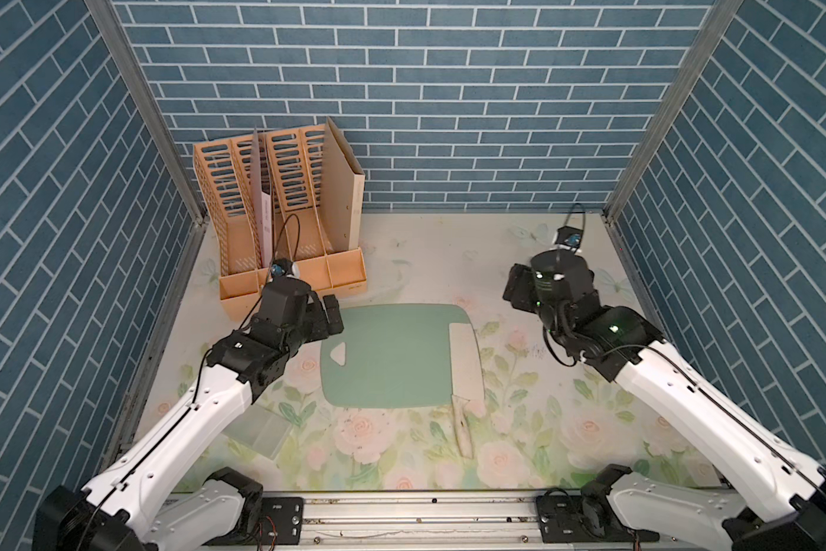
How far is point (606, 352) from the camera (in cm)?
51.1
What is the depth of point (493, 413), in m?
0.880
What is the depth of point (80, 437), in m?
0.796
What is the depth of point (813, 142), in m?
0.681
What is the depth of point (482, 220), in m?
1.229
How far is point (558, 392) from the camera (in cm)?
91.0
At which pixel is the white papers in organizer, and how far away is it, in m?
(263, 202), 0.861 m
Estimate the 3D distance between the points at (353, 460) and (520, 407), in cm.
34.9
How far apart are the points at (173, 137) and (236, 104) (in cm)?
19.8
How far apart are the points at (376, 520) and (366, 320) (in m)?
0.400
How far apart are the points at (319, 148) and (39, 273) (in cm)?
63.2
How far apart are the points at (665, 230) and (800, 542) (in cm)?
79.6
